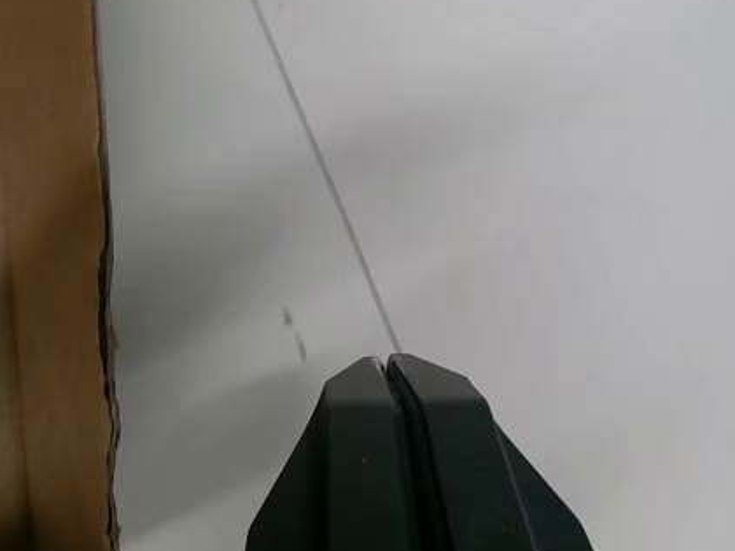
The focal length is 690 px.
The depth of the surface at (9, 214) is 127 millimeters.
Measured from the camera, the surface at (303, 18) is 171 millimeters away.
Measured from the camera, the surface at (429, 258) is 179 millimeters away.
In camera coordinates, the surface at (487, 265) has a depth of 189 millimeters.
